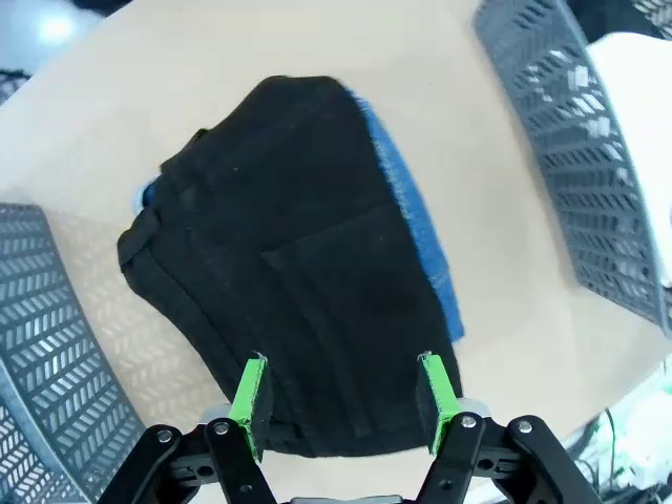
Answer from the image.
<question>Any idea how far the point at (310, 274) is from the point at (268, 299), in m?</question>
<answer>0.030 m</answer>
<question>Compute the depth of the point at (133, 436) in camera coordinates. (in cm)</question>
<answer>29.5 cm</answer>
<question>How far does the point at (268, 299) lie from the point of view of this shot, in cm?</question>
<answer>20.6 cm</answer>
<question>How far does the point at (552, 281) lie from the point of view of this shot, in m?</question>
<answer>0.311 m</answer>
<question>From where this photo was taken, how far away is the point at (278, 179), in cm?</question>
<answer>18.7 cm</answer>
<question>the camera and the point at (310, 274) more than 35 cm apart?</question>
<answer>no</answer>
